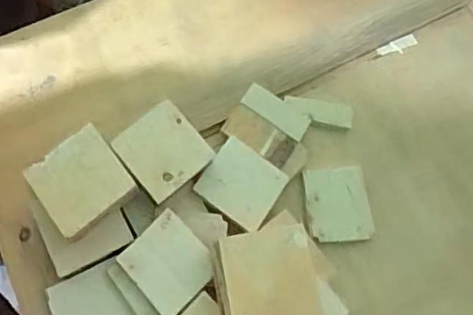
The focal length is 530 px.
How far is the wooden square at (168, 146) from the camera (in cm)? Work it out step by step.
Edges: (137, 120), (187, 184)
Physical size ≈ 9.1 cm
Size in pixels = √((187 - 137)² + (184 - 120)²) = 81 px
Distance from the camera = focal length × physical size / size in pixels = 530 × 9.1 / 81 = 59.5 cm
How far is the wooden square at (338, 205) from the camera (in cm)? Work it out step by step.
Edges: (338, 167), (338, 244)
Physical size ≈ 9.3 cm
Size in pixels = 244 - 167 = 77 px
Distance from the camera = focal length × physical size / size in pixels = 530 × 9.3 / 77 = 64.0 cm
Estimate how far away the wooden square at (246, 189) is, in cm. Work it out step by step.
Edges: (209, 163), (272, 208)
Physical size ≈ 9.1 cm
Size in pixels = √((272 - 209)² + (208 - 163)²) = 77 px
Distance from the camera = focal length × physical size / size in pixels = 530 × 9.1 / 77 = 62.6 cm
